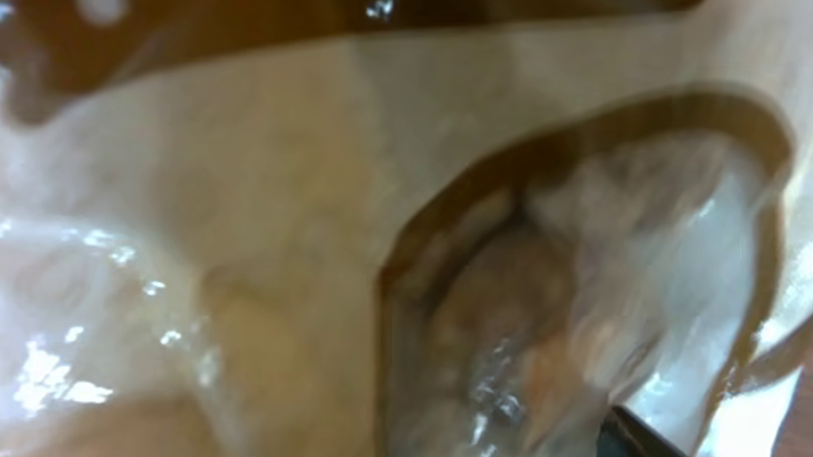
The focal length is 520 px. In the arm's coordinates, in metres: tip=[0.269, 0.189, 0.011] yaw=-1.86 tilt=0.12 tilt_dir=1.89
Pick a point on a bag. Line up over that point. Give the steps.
Bag: at (359, 230)
Going straight down, the gripper lands at: (468, 388)
Error right in the picture ≈ -0.022 m
Error up in the picture ≈ 0.031 m
Picture right, in the arm's axes = (cos(yaw), sin(yaw)) = (cos(-1.86), sin(-1.86)) = (-0.285, -0.958)
Picture up, in the arm's axes = (-sin(yaw), cos(yaw)) = (0.958, -0.285)
Move = error right · picture right + error up · picture up = -0.022 · (-0.285, -0.958) + 0.031 · (0.958, -0.285) = (0.036, 0.012) m
New position = tip + move = (0.269, 0.189) + (0.036, 0.012) = (0.305, 0.201) m
Distance to move = √(0.036² + 0.012²) = 0.038 m
Lined up to begin with (within 0.02 m)? 0.038 ≥ 0.02, so no
